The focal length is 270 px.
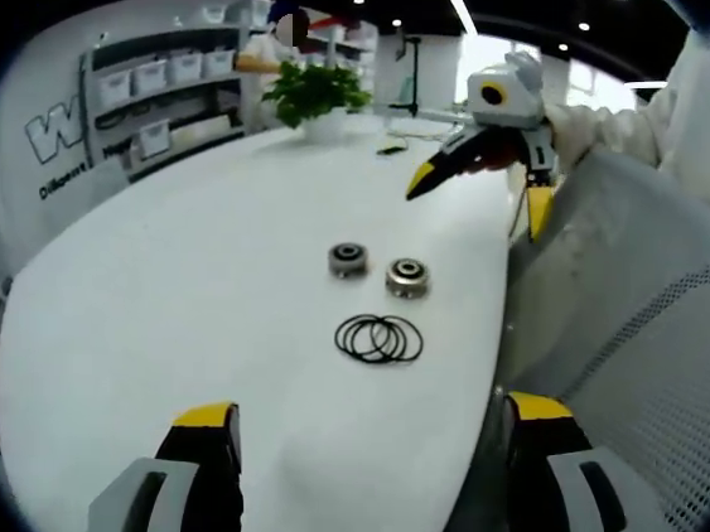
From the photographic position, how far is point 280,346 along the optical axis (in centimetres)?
20.3

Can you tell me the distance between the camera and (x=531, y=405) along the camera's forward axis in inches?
3.15

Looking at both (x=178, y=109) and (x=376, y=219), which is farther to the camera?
(x=178, y=109)

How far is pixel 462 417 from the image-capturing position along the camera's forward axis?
0.151 m

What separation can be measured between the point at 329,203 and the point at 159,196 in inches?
19.52

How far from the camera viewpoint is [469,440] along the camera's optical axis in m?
0.136

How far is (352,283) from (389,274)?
0.129 feet

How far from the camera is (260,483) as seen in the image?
4.53 inches

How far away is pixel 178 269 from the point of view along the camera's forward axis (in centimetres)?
28.9

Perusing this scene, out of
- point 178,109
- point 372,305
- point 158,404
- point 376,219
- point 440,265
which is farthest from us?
point 178,109

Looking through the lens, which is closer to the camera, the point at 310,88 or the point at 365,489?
the point at 365,489

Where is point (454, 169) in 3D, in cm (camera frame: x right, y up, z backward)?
(11.1, 11.0, -27.4)

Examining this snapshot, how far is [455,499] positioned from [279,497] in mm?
105

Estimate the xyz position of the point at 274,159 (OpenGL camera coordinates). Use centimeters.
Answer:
(-23.1, 30.4, -69.8)

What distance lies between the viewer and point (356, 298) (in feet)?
0.815

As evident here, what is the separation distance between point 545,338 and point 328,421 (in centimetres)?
19.9

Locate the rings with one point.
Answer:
[377, 337]

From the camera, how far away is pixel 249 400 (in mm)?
163
